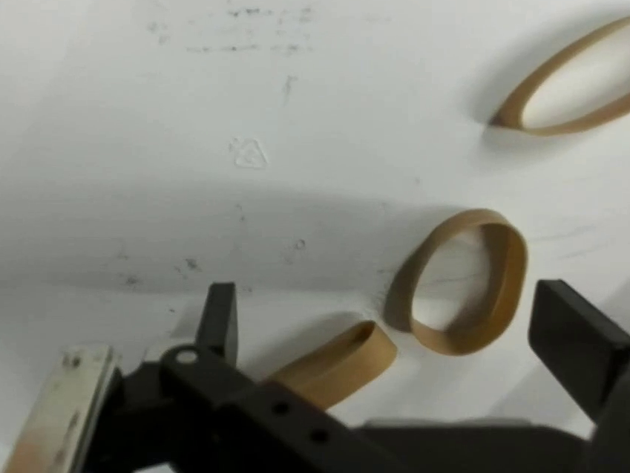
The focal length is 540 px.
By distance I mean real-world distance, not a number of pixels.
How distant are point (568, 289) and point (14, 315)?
0.18 metres

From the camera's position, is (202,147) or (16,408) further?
(16,408)

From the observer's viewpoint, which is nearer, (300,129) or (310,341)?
(300,129)

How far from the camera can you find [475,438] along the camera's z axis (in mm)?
94

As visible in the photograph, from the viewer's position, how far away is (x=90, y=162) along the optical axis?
0.548 feet

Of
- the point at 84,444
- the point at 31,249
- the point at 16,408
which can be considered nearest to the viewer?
the point at 84,444

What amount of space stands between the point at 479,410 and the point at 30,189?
0.17 meters

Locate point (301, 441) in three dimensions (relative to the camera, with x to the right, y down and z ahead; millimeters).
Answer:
(-2, 32, 83)

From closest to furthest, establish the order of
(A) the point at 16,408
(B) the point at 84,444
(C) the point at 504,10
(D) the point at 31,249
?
(B) the point at 84,444 < (C) the point at 504,10 < (D) the point at 31,249 < (A) the point at 16,408

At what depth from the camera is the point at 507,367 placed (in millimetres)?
191

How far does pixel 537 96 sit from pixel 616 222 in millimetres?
48

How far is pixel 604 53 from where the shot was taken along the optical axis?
0.16 m

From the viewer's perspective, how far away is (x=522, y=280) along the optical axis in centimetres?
17.4

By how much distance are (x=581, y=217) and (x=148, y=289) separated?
141mm

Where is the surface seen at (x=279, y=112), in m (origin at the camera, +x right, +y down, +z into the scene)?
(-0.011, -0.037, 0.163)

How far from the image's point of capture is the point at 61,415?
0.306 ft

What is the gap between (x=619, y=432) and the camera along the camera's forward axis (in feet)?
0.29

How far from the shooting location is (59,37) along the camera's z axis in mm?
155

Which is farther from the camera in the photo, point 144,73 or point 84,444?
point 144,73

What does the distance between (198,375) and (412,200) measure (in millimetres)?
92

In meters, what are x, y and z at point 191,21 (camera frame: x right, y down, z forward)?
(-0.035, -0.061, 0.154)

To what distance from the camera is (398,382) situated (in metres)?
0.19

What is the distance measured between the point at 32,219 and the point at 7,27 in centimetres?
5.8
